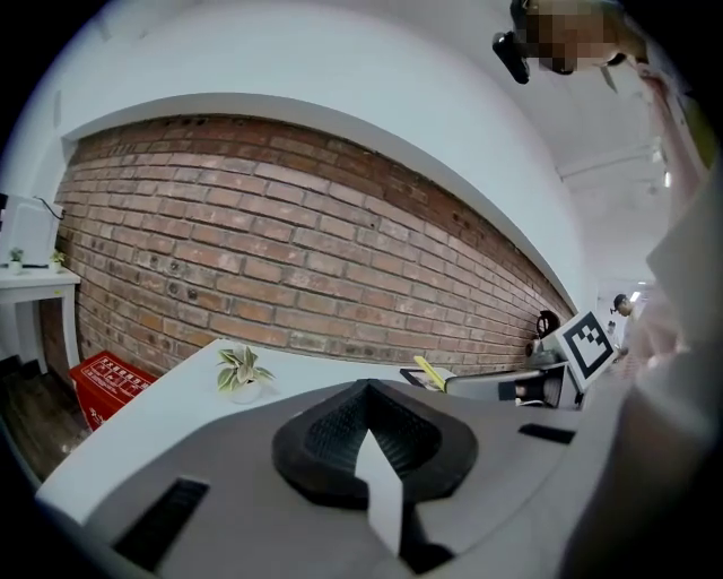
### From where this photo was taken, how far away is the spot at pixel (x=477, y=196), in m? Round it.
0.52 metres

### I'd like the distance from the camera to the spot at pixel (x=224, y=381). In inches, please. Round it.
7 inches

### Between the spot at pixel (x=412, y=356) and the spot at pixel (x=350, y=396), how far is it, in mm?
569 millimetres

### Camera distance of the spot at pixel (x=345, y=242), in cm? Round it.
50 centimetres

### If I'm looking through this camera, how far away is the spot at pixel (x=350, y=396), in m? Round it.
0.09 metres

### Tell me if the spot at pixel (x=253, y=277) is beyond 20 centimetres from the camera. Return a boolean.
true

